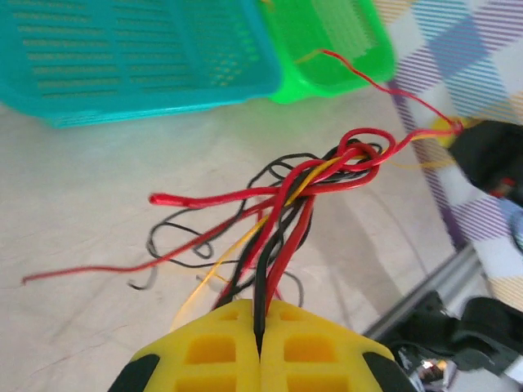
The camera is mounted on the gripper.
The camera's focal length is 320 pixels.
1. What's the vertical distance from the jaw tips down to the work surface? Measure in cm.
25.3 cm
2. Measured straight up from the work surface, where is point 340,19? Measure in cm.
4.9 cm
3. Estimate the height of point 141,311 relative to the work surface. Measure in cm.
0.0 cm
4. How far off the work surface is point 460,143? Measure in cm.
20.6 cm
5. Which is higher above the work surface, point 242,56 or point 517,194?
point 517,194
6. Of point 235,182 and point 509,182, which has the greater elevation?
point 509,182
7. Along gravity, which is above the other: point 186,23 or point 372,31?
point 372,31
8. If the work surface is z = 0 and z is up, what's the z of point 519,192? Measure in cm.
23.4 cm
